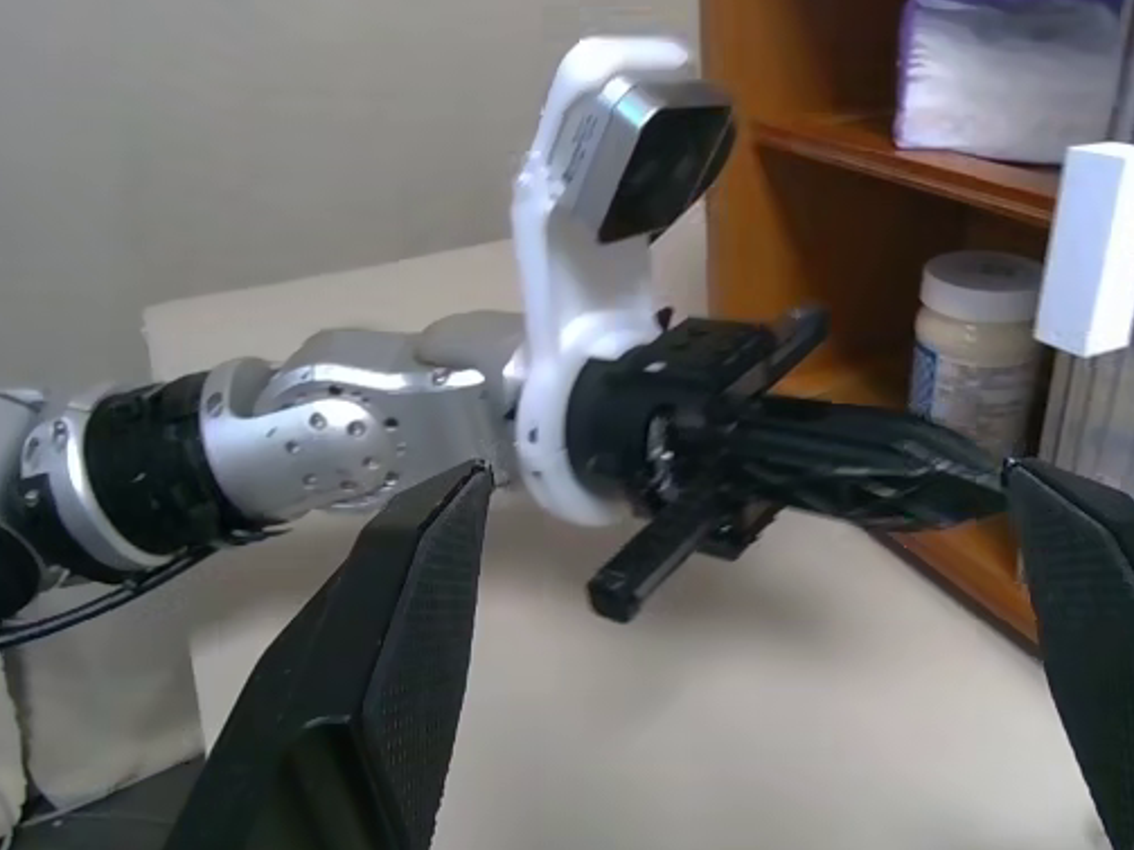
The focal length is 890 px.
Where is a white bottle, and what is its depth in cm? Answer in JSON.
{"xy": [975, 359], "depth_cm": 33.5}
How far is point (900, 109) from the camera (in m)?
0.35
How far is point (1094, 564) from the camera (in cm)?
8.8
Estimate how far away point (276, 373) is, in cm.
29.6
